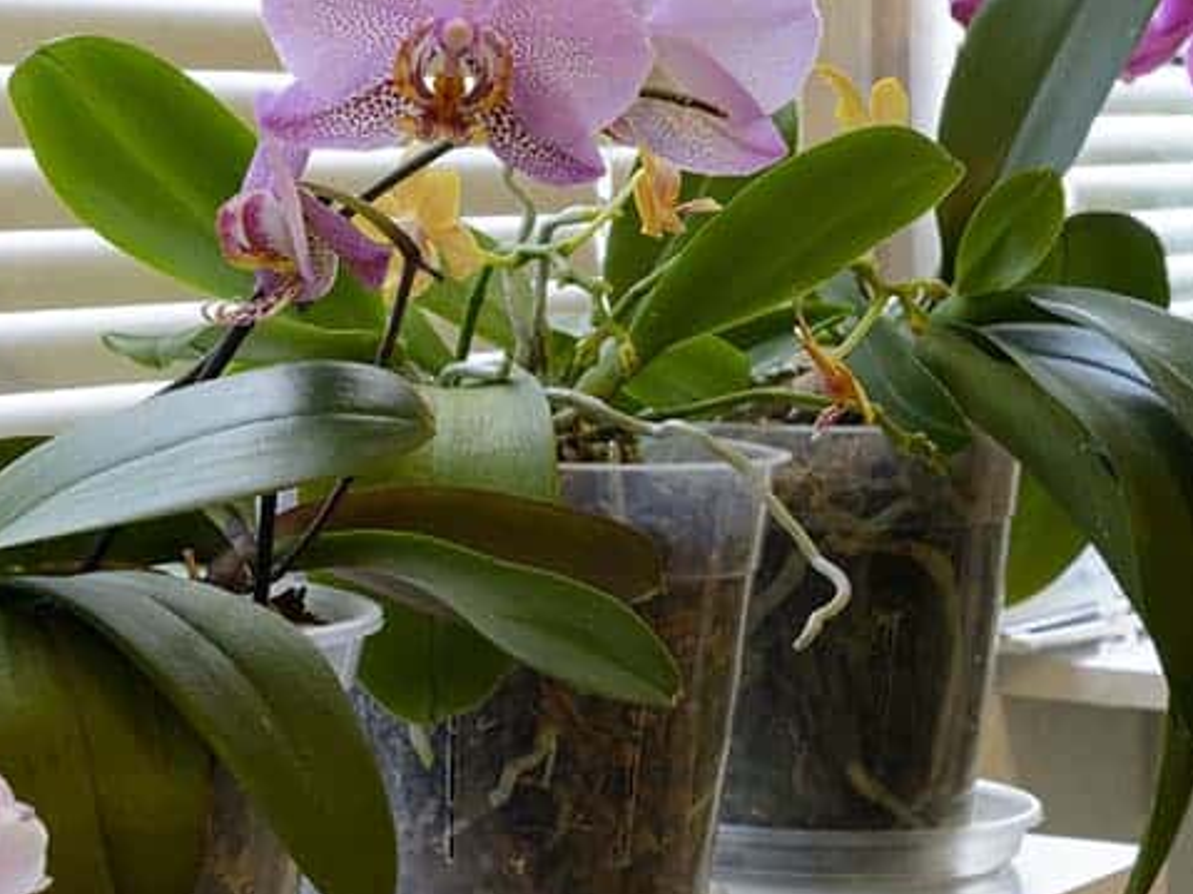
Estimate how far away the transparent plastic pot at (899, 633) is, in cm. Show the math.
Endpoints: (863, 425), (863, 831)
True span ≈ 12.1 cm
Span in the image = 831 - 425 = 406 px
Focal length ≈ 5210 px
Distance = focal length · true span / span in the image = 5210 · 12.1 / 406 = 155.3 cm
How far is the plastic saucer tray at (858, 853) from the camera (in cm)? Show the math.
Endpoints: (719, 874), (1043, 818)
True span ≈ 9.9 cm
Span in the image = √((1043 - 719)² + (874 - 818)²) = 329 px
Distance = focal length · true span / span in the image = 5210 · 9.9 / 329 = 156.8 cm
